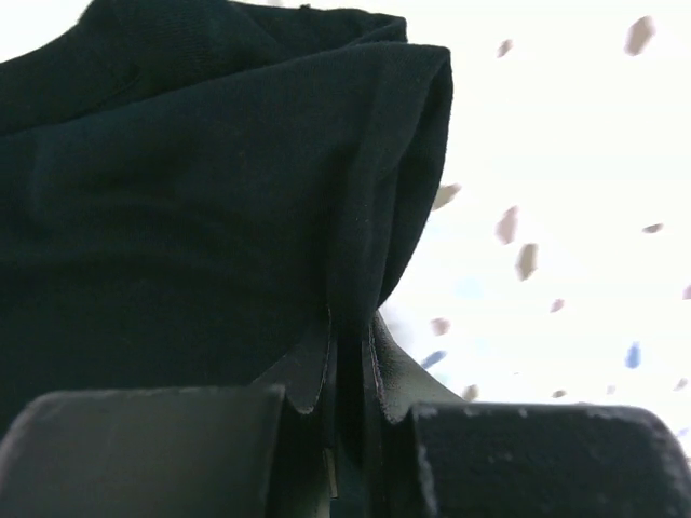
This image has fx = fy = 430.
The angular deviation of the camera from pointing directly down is 20°.
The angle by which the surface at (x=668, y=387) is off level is 0°.
